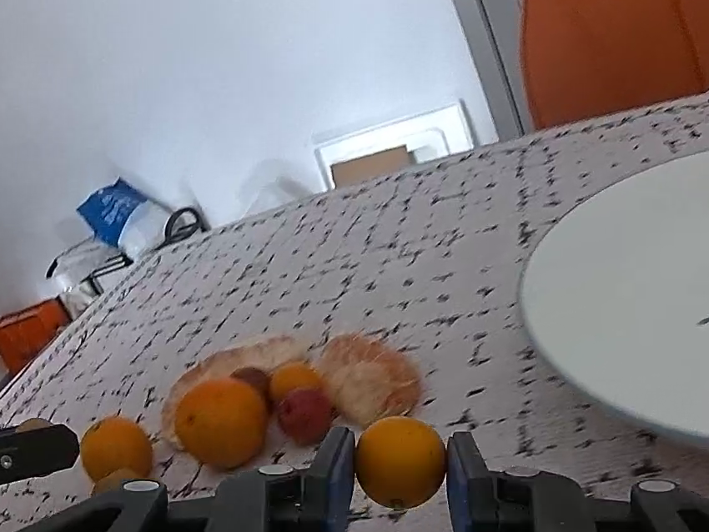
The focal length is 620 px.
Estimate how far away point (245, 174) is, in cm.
193.4
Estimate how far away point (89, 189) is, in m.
2.048
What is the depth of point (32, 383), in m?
0.445
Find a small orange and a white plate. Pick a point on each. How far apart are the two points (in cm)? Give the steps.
Small orange: pixel (400, 462), depth ≈ 12.1 cm
White plate: pixel (630, 262), depth ≈ 26.4 cm
Offset in the image plane ≈ 11.1 cm
Depth offset = 26.4 - 12.1 = 14.3 cm
Straight-line distance = sqrt(offset in the image plane^2 + depth offset^2) = sqrt(11.1^2 + 14.3^2) = 18.1 cm
